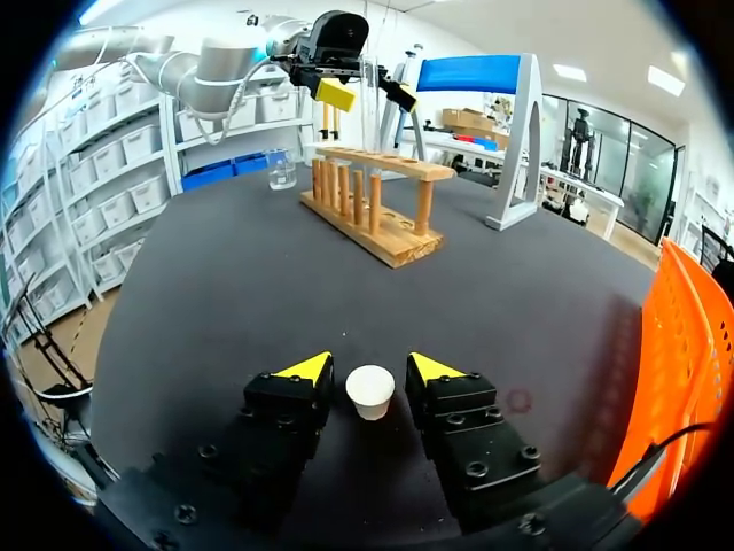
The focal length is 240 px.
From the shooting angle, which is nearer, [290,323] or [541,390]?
[541,390]

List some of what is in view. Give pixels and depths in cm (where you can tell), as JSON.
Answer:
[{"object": "small glass beaker", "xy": [281, 170]}, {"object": "small white stopper", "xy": [369, 389], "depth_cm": 9.4}]

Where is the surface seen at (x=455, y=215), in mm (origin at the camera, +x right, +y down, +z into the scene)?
(121, -77, 330)

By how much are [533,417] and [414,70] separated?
50.7 cm

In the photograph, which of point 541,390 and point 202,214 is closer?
point 541,390

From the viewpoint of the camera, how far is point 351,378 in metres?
0.100

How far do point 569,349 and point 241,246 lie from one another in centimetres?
33.9

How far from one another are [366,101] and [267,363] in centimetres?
26.5

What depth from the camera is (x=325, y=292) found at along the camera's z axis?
190 mm

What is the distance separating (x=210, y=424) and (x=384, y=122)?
0.534 m

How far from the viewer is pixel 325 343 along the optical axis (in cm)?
14.7

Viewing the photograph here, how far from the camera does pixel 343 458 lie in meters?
0.088

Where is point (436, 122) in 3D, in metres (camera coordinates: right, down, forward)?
(0.926, -2.108, 2.946)

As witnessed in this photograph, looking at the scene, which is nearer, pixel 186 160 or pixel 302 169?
pixel 302 169

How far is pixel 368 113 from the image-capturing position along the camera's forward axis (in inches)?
9.05

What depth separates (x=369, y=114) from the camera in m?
0.230

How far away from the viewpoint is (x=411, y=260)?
0.227 m

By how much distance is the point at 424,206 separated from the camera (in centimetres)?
22.2
